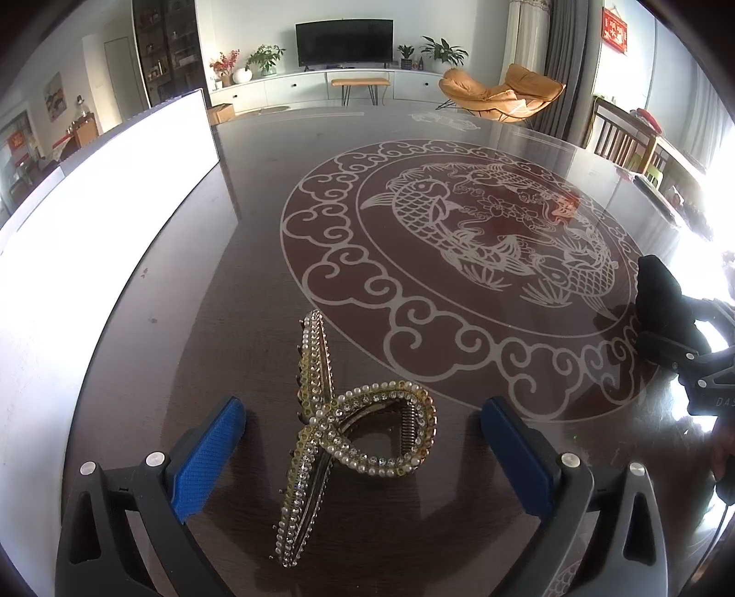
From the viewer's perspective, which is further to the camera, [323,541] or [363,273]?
[363,273]

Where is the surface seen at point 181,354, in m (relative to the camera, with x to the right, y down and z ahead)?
(-0.096, 0.019, 0.130)

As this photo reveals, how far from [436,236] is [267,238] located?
113mm

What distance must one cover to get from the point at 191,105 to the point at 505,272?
0.32 m

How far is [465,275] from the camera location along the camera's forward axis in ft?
0.52

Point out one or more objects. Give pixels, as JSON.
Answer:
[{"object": "white board", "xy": [115, 193]}, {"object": "dark glass table", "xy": [257, 256]}]

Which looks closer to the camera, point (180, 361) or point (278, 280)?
point (180, 361)

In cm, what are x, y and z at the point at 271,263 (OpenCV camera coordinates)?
(-5.5, -3.4, 16.5)

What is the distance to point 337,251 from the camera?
0.17 metres

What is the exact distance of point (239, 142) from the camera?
313mm

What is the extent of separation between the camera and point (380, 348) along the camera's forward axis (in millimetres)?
132

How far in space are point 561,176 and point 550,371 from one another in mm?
309

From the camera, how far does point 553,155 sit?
1.044 ft

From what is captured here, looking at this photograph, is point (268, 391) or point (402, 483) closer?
point (402, 483)

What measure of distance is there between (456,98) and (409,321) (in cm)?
198.9

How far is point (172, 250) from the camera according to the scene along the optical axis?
180 millimetres

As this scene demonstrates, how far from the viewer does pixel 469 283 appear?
15.5cm

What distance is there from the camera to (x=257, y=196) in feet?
0.71
